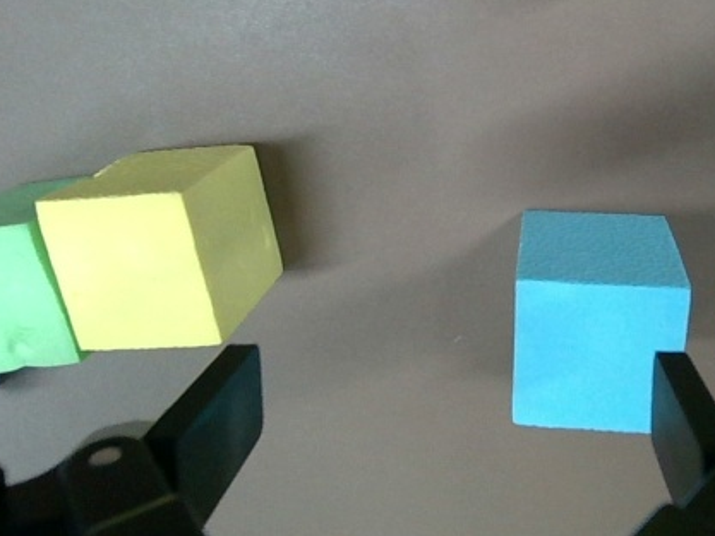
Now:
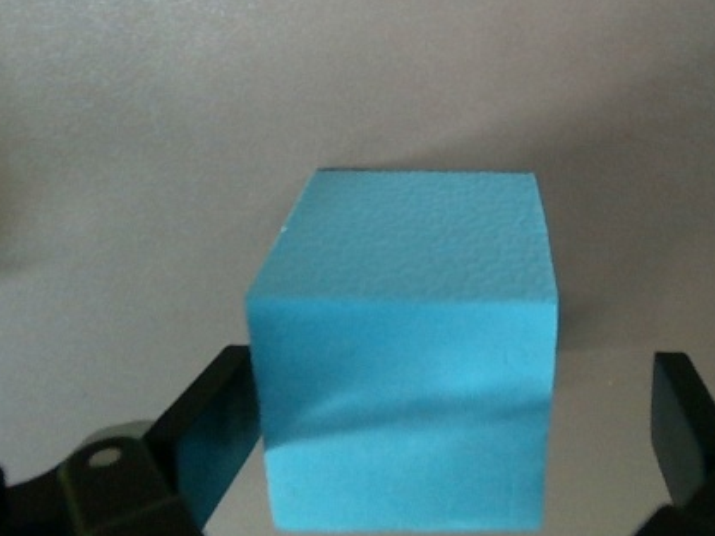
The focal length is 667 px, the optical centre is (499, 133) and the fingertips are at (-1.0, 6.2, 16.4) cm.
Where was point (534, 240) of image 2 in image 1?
[671, 256]
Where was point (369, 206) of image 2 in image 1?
[567, 232]
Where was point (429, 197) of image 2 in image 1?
[602, 229]
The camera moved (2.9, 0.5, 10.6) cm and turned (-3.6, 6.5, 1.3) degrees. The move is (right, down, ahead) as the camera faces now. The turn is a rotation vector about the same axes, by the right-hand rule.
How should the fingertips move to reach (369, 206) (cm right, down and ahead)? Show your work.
Same point in image 1: (567, 232)
Lens distortion: small
Without the rotation = (567, 232) rotated by (3.6, -6.5, -1.3) degrees = (493, 188)
Parallax in x = 493 - 369 = 124 px
Pixels from centre = 493 - 499 = -6 px
Depth = (focal length * move right - pixels from centre * move ahead) / parallax = (667 * 2.9 - (-6) * 10.6) / 124 = (1934.3 - (-63.6)) / 124 = 1997.9 / 124 = 16.1 cm
Right of the camera = (x - centre x) * depth / focal length = (369 - 499) * 16.1 / 667 = -3.1 cm
Down from the camera = (y - centre y) * depth / focal length = (206 - 133) * 16.1 / 667 = 1.8 cm
Offset = (right, down, depth) - fingertips = (-3.1, 1.8, 16.1) - (-1.0, 6.2, 16.4) = (-2.1, -4.4, -0.3) cm
Would the fingertips close on that exact spot? no
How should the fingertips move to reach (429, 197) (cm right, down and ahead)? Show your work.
Same point in image 1: (602, 229)
Lens distortion: small
Without the rotation = (602, 229) rotated by (3.6, -6.5, -1.3) degrees = (527, 184)
Parallax in x = 527 - 429 = 98 px
Pixels from centre = 527 - 499 = 28 px
Depth = (focal length * move right - pixels from centre * move ahead) / parallax = (667 * 2.9 - 28 * 10.6) / 98 = (1934.3 - 296.8) / 98 = 1637.5 / 98 = 16.7 cm
Right of the camera = (x - centre x) * depth / focal length = (429 - 499) * 16.7 / 667 = -1.8 cm
Down from the camera = (y - centre y) * depth / focal length = (197 - 133) * 16.7 / 667 = 1.6 cm
Offset = (right, down, depth) - fingertips = (-1.8, 1.6, 16.7) - (-1.0, 6.2, 16.4) = (-0.8, -4.6, 0.3) cm
Would the fingertips close on that exact spot? no
